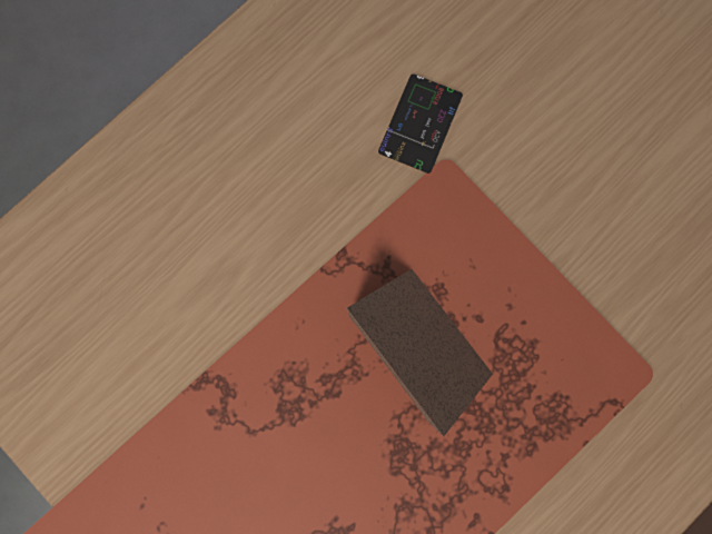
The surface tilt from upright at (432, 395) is 36 deg.
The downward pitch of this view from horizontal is 82 deg.
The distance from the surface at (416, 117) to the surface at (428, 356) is 23.2 cm.
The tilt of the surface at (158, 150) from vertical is 90 deg.
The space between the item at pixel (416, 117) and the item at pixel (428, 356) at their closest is 9.2 cm.
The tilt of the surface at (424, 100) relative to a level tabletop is 0 deg.
